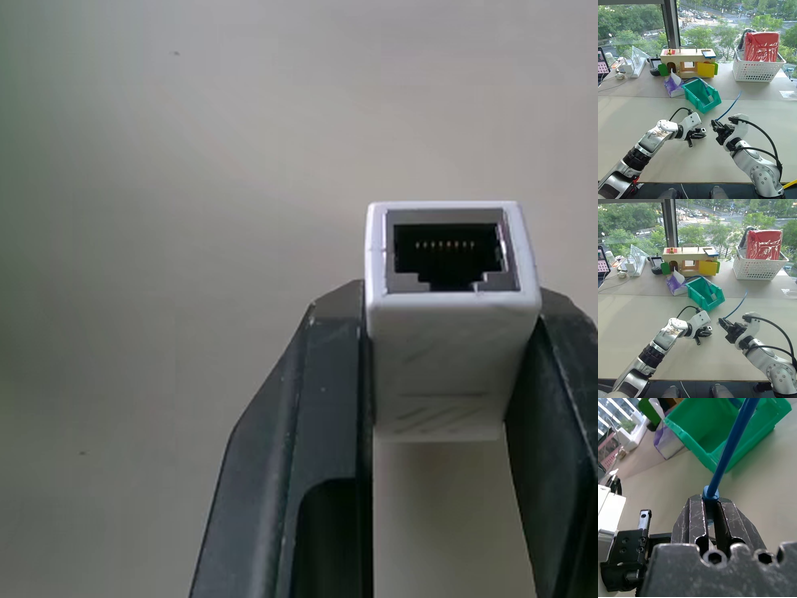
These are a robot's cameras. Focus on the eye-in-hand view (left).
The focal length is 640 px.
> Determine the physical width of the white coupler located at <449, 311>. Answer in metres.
Close to 0.02 m.
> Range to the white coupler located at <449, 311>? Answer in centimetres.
Depth: 8 cm.
